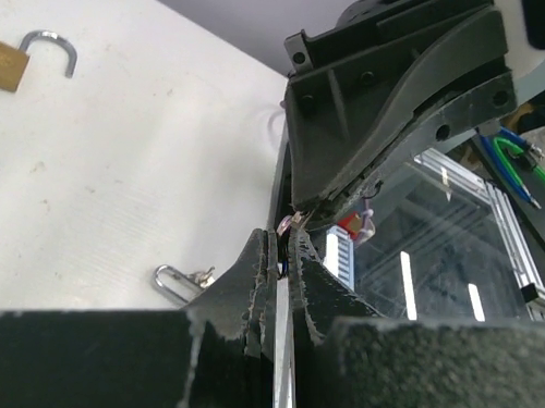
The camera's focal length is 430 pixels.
What distance is pixel column 391, row 257 from the camera at?
61.5cm.
What distance is pixel column 98, row 98 from the camera at?
48.2cm.
What distance is pixel column 416, row 106 from the camera at?
18.0cm.
What distance is pixel column 300, row 263 from the camera at?
11.1cm.
